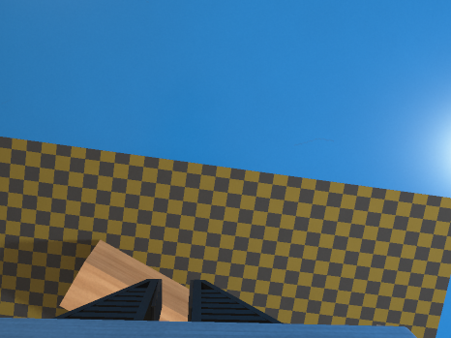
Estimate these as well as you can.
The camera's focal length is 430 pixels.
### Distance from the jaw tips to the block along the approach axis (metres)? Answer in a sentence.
Counting only the direction the gripper points, the block is ahead of the jaw tips by 0.077 metres.

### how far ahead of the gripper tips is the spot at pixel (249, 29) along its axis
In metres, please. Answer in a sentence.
The gripper's remaining advance to be level with the spot at pixel (249, 29) is 0.111 metres.

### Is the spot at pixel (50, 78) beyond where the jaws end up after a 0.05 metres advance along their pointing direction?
yes

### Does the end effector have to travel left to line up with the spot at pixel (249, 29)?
no

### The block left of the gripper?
yes

